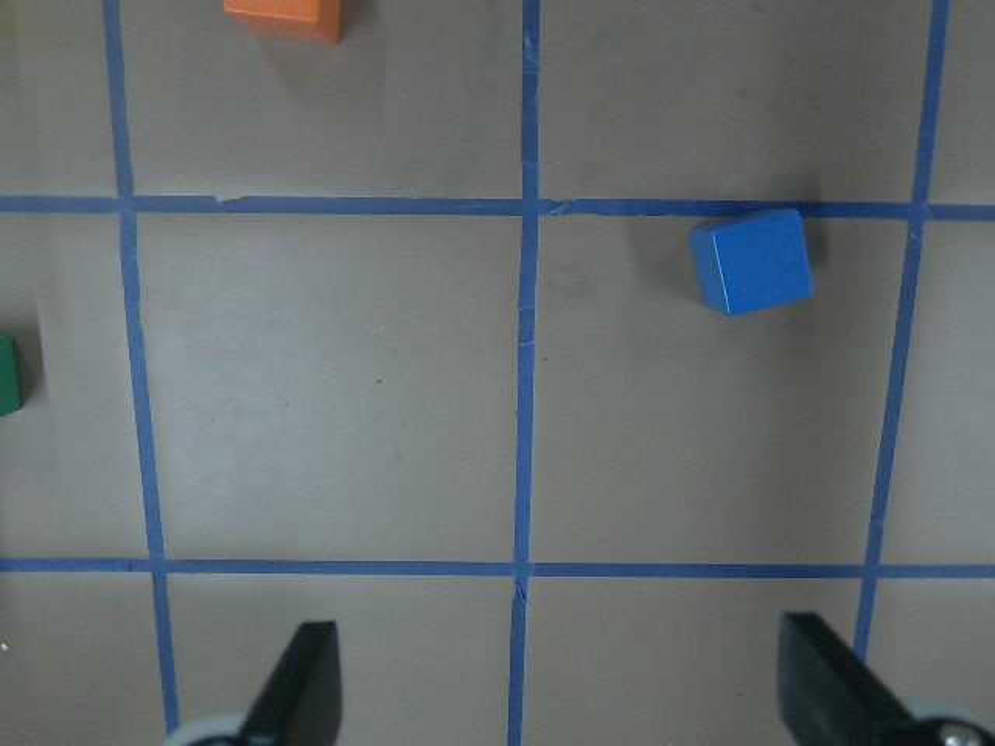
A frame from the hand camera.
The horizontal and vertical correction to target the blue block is 12.5 cm to the right and 9.3 cm up.
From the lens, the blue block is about 39.8 cm away.
